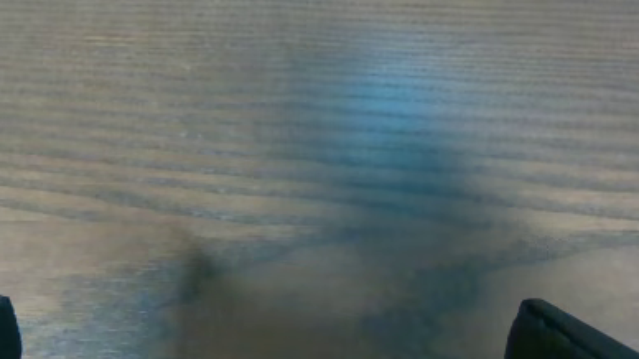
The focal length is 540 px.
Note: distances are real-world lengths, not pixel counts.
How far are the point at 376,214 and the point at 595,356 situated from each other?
11.3 centimetres

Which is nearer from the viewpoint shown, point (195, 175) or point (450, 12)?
point (195, 175)

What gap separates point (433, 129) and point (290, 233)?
6.7cm

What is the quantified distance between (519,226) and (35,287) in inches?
6.45

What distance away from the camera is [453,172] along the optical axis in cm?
19.7

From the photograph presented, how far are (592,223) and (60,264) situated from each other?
181 millimetres

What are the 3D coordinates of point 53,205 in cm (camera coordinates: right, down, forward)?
(-9.5, 0.9, 18.2)

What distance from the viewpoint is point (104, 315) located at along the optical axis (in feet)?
0.555

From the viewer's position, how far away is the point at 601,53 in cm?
22.3

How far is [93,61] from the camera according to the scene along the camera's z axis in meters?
0.205

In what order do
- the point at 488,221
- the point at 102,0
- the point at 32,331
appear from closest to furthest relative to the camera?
the point at 32,331 → the point at 488,221 → the point at 102,0

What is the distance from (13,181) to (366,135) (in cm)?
13.0

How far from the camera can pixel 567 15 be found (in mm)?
229

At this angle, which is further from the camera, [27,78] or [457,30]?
[457,30]

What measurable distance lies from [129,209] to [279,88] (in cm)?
7.3

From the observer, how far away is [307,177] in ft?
0.632

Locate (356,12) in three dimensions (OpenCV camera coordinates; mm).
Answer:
(15, -70, 223)

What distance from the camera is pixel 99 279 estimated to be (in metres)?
0.173

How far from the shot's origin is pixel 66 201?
0.182 meters

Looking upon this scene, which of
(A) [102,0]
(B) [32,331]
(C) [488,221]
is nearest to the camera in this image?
(B) [32,331]

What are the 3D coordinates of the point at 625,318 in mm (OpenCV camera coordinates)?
(94, 43, 182)

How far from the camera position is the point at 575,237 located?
0.627ft

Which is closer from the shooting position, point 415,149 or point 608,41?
point 415,149
